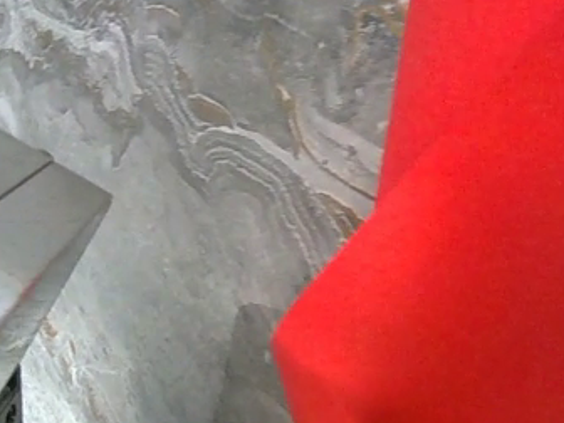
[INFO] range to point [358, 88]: 12.4 centimetres
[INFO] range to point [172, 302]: 16.9 centimetres
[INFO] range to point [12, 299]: 7.3 centimetres
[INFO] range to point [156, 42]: 16.9 centimetres
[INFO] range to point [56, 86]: 20.6 centimetres
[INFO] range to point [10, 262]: 7.5 centimetres
